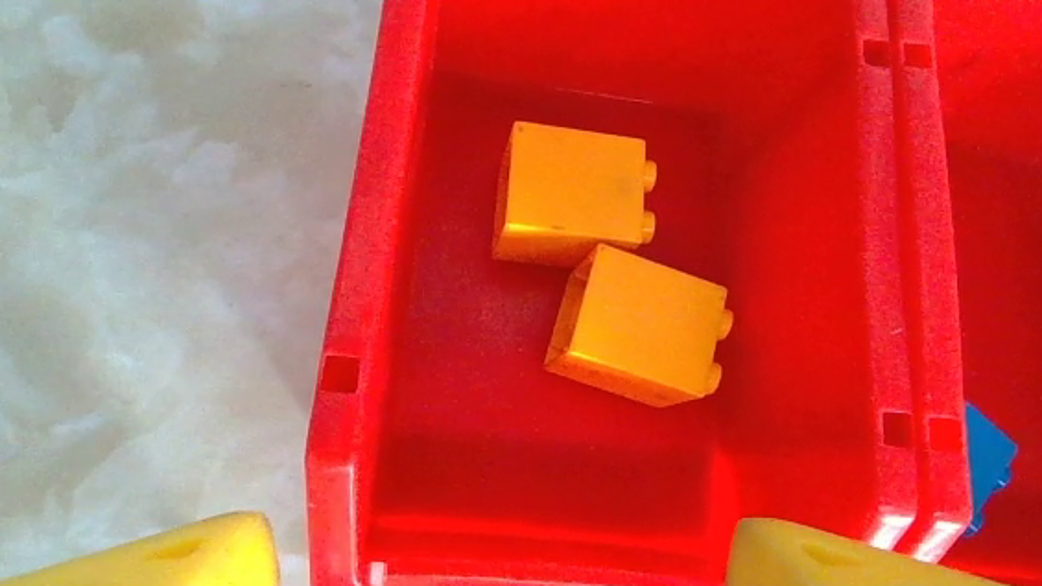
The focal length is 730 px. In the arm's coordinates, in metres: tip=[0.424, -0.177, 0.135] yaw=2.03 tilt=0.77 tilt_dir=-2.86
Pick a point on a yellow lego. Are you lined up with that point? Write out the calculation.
Yellow lego: pixel (572, 188)
Where the gripper would land, going straight down: (438, 530)
Error right in the image ≈ 0.033 m
Error up in the image ≈ 0.090 m
Image right, in the arm's axes = (cos(yaw), sin(yaw)) = (cos(2.03), sin(2.03)) = (-0.443, 0.896)
Image up, in the arm's axes = (-sin(yaw), cos(yaw)) = (-0.896, -0.443)
Move = error right × image right + error up × image up = 0.033 × (-0.443, 0.896) + 0.090 × (-0.896, -0.443) = (-0.095, -0.010) m
Goal = tip + move = (0.424, -0.177) + (-0.095, -0.010) = (0.329, -0.187) m
Length of the move = √((-0.095)² + (-0.010)²) = 0.096 m
Lined up (within 0.02 m)? 0.096 ≥ 0.02, so no
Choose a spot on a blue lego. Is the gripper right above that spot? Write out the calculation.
Blue lego: pixel (991, 448)
Where the gripper would land, going straight down: (438, 530)
Error right in the image ≈ 0.147 m
Error up in the image ≈ 0.021 m
Image right, in the arm's axes = (cos(yaw), sin(yaw)) = (cos(2.03), sin(2.03)) = (-0.443, 0.896)
Image up, in the arm's axes = (-sin(yaw), cos(yaw)) = (-0.896, -0.443)
Move = error right × image right + error up × image up = 0.147 × (-0.443, 0.896) + 0.021 × (-0.896, -0.443) = (-0.084, 0.122) m
Goal = tip + move = (0.424, -0.177) + (-0.084, 0.122) = (0.340, -0.055) m
Length of the move = √((-0.084)² + 0.122²) = 0.148 m
Lined up (within 0.02 m)? 0.148 ≥ 0.02, so no
